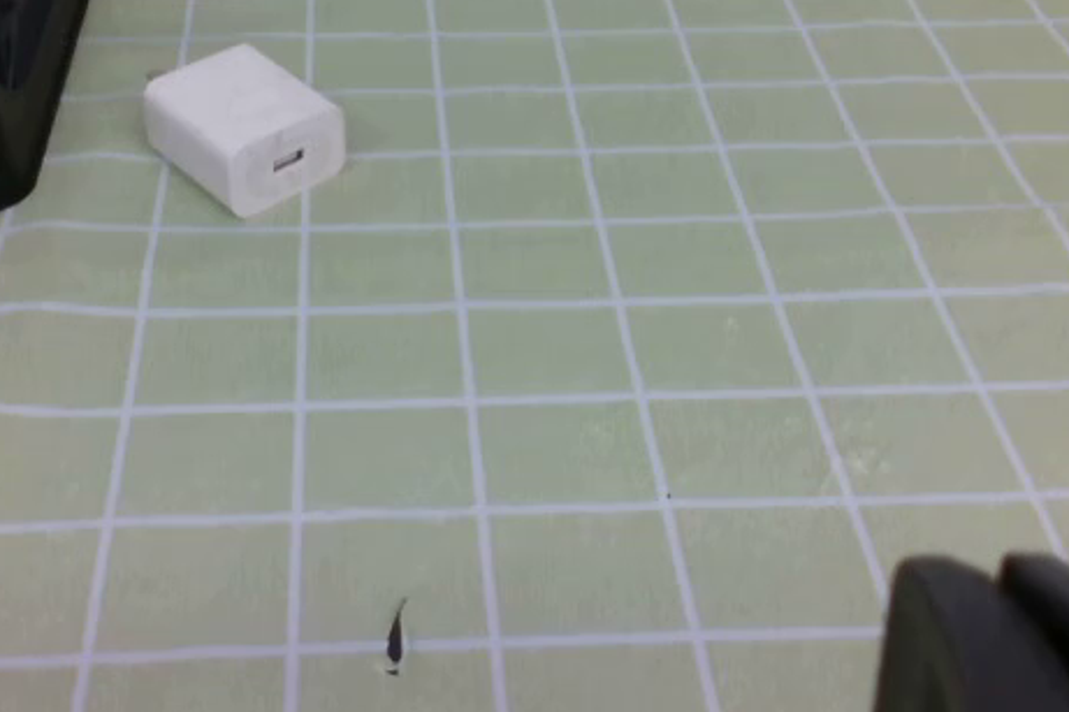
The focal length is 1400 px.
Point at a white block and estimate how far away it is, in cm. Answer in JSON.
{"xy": [228, 117], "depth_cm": 45.2}
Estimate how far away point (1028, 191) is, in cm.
47.6
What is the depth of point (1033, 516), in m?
0.37
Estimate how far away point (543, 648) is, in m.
0.34
